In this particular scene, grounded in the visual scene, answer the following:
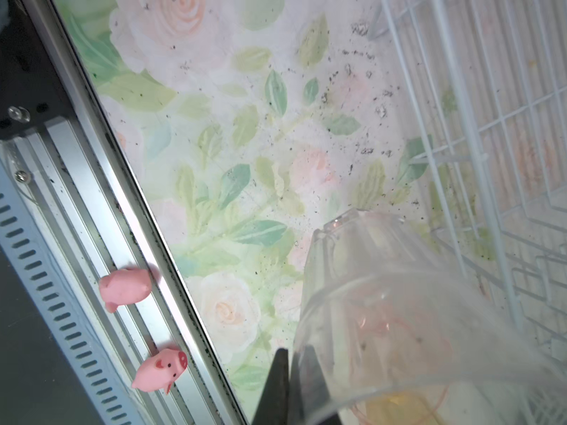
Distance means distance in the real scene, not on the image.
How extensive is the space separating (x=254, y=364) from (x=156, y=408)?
119 millimetres

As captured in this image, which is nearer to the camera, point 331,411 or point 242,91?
point 331,411

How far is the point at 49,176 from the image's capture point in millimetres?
237

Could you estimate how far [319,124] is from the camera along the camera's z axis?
229 millimetres

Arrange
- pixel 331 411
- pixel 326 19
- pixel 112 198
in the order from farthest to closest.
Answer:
pixel 112 198, pixel 326 19, pixel 331 411

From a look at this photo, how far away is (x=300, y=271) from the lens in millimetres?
245

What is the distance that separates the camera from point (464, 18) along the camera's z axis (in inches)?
8.63

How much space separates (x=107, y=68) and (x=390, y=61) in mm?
255

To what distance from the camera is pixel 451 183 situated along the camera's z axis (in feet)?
0.769

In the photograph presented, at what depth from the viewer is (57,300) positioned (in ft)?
0.811

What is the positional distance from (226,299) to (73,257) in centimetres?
15.3

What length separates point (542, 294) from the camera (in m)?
0.249

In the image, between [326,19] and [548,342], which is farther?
[548,342]

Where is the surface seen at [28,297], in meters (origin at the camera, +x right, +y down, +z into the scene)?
(-0.254, 0.079, 0.247)

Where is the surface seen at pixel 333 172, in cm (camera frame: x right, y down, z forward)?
(5.0, -3.6, 23.4)

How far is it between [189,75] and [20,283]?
25.3 cm

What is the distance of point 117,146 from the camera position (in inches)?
9.19

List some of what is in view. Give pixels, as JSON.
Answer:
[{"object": "clear tumbler", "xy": [385, 294]}]
